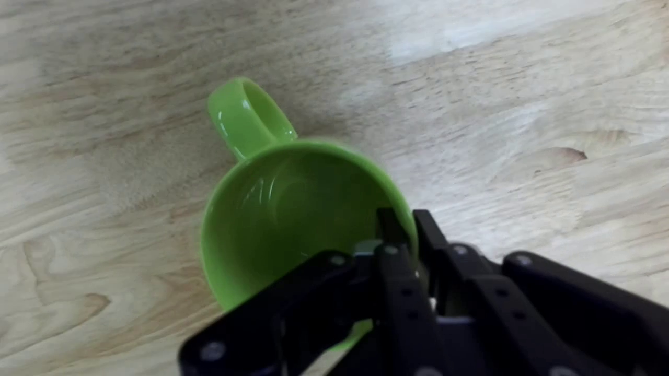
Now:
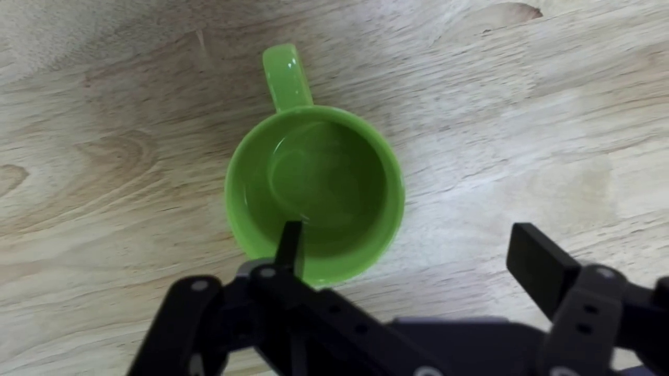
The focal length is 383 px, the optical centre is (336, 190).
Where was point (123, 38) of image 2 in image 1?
[206, 180]
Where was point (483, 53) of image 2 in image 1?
[535, 190]
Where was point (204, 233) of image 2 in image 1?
hidden
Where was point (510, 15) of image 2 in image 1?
[558, 158]
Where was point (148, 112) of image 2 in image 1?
hidden
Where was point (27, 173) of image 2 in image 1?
[109, 301]
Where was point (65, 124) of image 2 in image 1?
[148, 257]
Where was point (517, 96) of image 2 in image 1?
[566, 227]
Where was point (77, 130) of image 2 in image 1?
[159, 262]
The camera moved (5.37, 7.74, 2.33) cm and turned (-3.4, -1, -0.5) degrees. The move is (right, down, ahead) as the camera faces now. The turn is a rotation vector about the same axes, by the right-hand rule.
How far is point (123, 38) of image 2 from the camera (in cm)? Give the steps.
In image 1: (206, 180)
Lens distortion: small
Without the rotation = (206, 180) rotated by (3.4, 1, 0.5) degrees = (213, 156)
Parallax in y = 156 − 38 = 118 px
Pixels from centre = 156 − 190 = -34 px
Depth = (focal length × move down − pixels from centre × move ahead) / parallax = (383 × 7.74 − (-34) × 2.33) / 118 = (2964.42 − (-79.22)) / 118 = 3043.64 / 118 = 25.8 cm
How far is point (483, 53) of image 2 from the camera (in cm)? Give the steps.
In image 1: (535, 190)
Lens distortion: small
Without the rotation = (535, 190) rotated by (3.4, 1, 0.5) degrees = (544, 169)
Parallax in y = 169 − 53 = 116 px
Pixels from centre = 169 − 190 = -21 px
Depth = (focal length × move down − pixels from centre × move ahead) / parallax = (383 × 7.74 − (-21) × 2.33) / 116 = (2964.42 − (-48.93)) / 116 = 3013.35 / 116 = 26.0 cm
